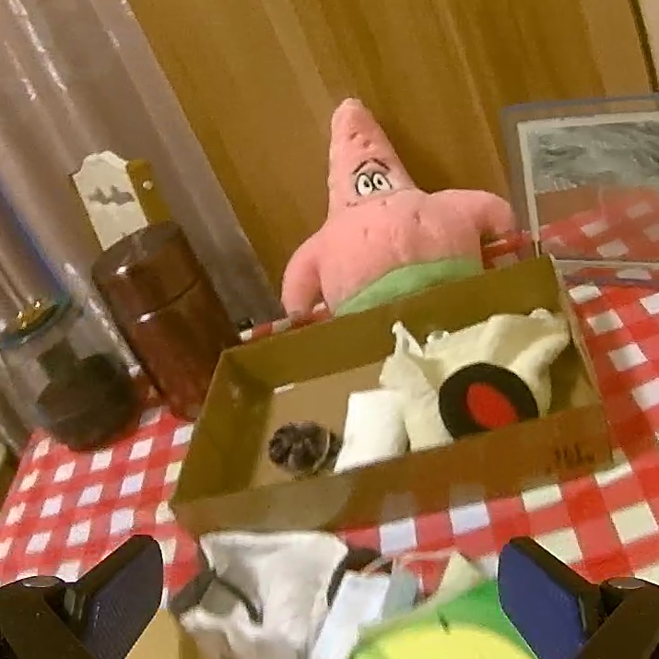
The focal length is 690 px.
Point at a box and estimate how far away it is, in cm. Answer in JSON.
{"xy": [278, 380], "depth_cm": 70.0}
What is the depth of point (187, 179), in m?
1.596
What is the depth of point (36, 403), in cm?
74.3
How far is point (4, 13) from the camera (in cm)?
132.2
